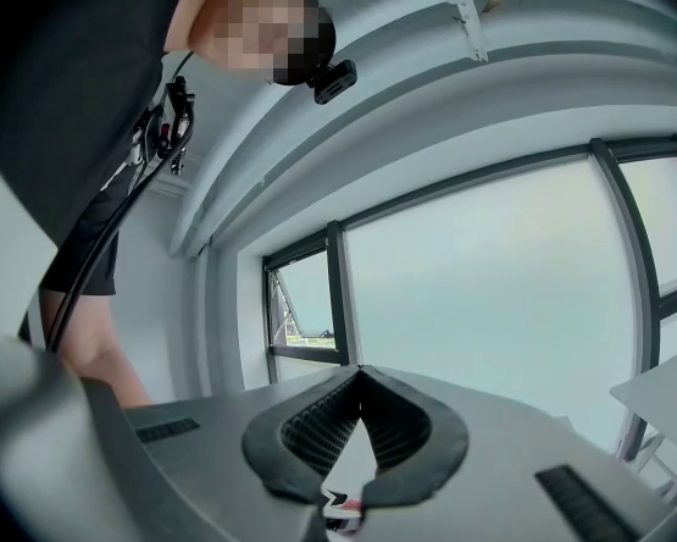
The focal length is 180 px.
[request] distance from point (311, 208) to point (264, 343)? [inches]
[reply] ~50.4 inches
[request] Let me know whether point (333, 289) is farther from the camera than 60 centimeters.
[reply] Yes.
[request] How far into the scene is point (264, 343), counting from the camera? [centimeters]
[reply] 159.1 centimeters from the camera.
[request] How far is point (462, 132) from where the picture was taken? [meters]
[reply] The camera is 0.512 meters from point (462, 132).
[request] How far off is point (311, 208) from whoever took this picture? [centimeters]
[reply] Maybe 103.0 centimeters.
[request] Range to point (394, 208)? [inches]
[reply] 39.1 inches from the camera.
